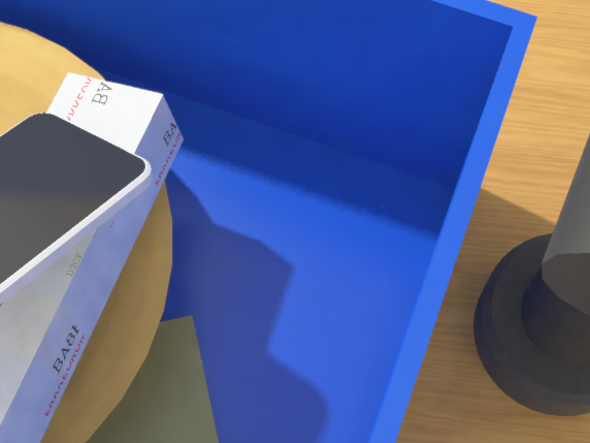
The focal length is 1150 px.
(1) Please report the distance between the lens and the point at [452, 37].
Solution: 47.0 cm
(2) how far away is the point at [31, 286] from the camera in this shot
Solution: 47.4 cm
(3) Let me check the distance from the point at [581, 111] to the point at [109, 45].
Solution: 25.5 cm
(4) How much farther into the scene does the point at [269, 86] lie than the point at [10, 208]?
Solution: 11.6 cm
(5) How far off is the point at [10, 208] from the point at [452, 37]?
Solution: 19.0 cm
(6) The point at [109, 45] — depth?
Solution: 59.5 cm
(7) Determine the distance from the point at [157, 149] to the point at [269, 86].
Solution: 8.0 cm
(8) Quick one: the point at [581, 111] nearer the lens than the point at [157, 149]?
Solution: No
